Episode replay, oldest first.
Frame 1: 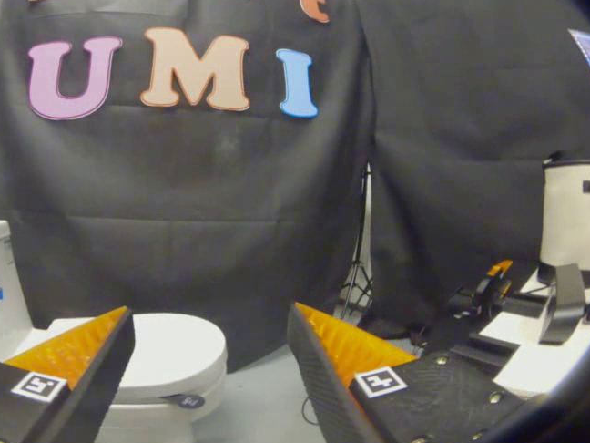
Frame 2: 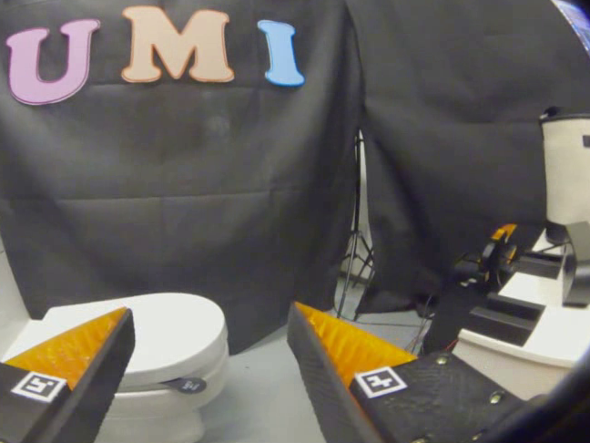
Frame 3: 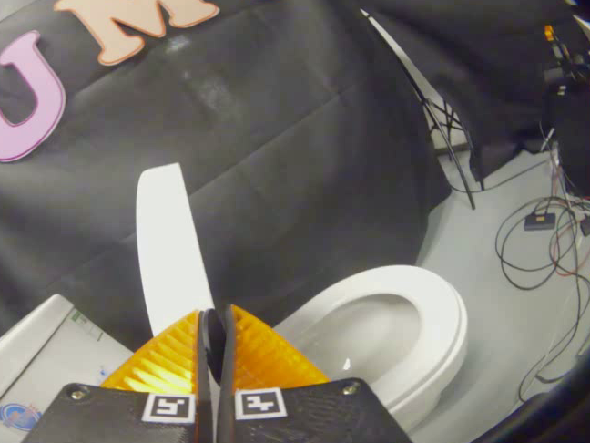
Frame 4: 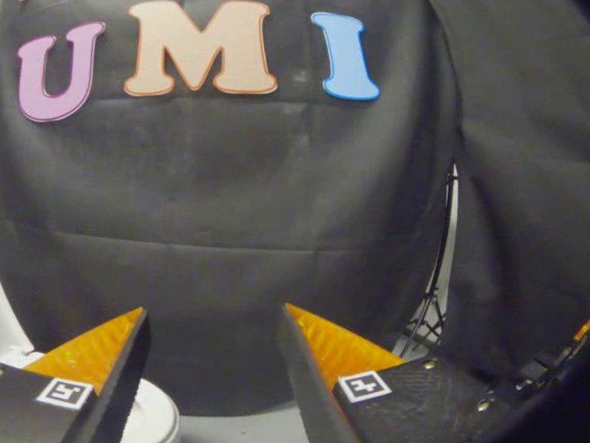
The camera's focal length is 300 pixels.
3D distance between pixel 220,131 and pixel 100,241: 42.3 cm
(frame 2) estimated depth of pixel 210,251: 90.3 cm
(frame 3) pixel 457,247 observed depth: 95.2 cm
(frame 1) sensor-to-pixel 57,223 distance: 69.9 cm
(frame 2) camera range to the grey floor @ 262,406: 74.7 cm
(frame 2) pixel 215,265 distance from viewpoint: 92.7 cm
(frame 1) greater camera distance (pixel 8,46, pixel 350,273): pixel 350,273
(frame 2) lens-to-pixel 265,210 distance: 96.6 cm
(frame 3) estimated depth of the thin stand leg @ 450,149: 100.9 cm
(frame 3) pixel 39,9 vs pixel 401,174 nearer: pixel 39,9
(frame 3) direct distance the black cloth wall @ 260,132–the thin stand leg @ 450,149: 76.6 cm
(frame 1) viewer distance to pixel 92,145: 71.2 cm
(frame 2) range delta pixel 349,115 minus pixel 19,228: 53.1 cm
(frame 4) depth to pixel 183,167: 62.4 cm
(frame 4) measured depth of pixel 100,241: 61.0 cm
